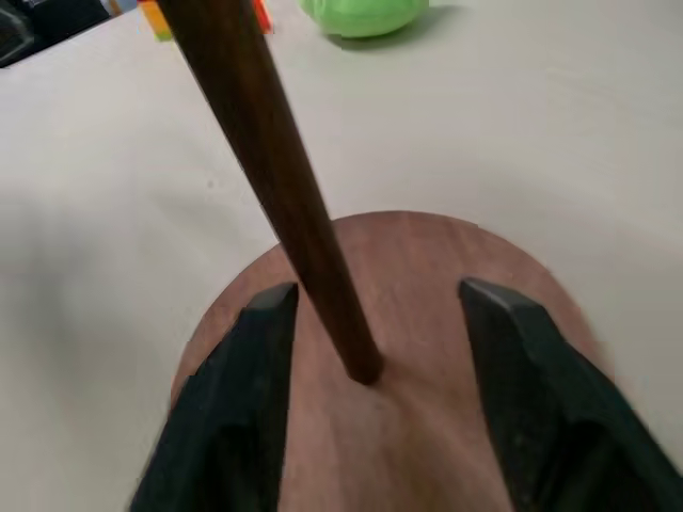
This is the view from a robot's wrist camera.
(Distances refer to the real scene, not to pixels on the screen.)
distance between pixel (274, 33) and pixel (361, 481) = 0.385 meters
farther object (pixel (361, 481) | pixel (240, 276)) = pixel (240, 276)
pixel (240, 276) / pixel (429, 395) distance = 0.089 meters
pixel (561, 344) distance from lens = 0.069 meters
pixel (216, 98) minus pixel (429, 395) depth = -0.060 meters
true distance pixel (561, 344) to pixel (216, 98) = 0.068 meters
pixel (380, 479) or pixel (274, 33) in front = pixel (380, 479)
